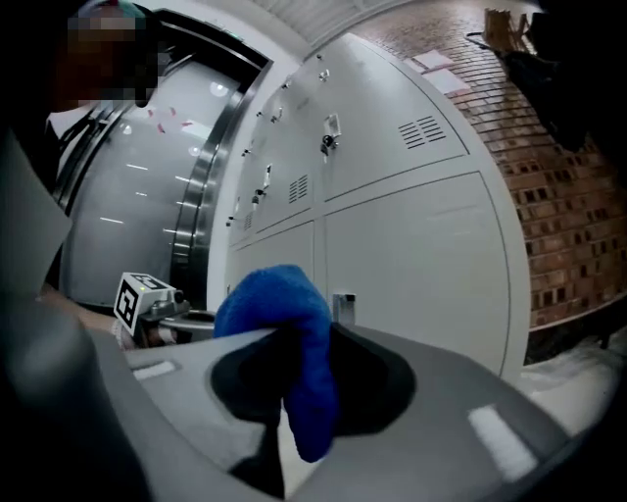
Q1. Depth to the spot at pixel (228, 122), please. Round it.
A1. 77 centimeters

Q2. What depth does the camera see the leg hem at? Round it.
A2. I can't see the leg hem here.

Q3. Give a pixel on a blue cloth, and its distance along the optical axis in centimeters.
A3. (279, 314), 8 centimeters

